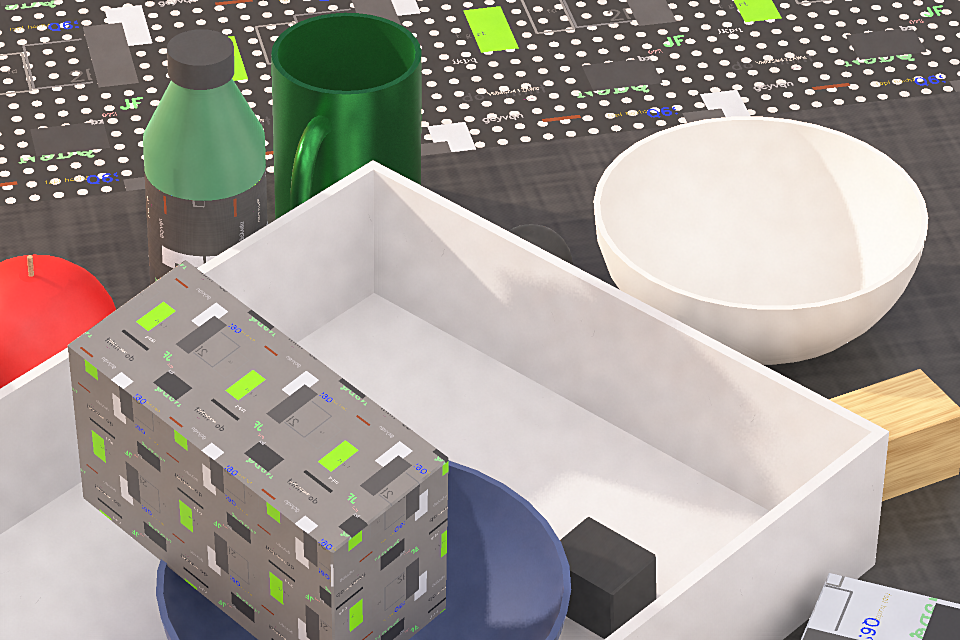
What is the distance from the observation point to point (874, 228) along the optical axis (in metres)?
1.709

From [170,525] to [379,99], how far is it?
0.317 m

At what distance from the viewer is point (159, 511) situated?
1442mm

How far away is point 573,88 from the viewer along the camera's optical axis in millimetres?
3569

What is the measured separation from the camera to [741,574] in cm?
146.4

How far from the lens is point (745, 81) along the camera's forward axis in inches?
141.08

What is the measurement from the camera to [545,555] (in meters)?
1.487

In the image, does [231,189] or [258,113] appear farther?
[258,113]

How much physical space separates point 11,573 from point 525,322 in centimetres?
26.8

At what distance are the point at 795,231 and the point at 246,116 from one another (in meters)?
0.292

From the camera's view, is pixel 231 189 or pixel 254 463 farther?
pixel 231 189

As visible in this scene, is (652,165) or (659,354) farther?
(652,165)

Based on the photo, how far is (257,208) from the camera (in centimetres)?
162.9

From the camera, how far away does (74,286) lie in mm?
1603

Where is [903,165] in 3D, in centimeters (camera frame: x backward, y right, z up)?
(-180.7, 21.5, 7.8)

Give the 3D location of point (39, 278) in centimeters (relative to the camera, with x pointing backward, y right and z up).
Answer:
(-160.0, -19.8, 1.9)

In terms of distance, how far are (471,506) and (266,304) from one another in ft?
0.590
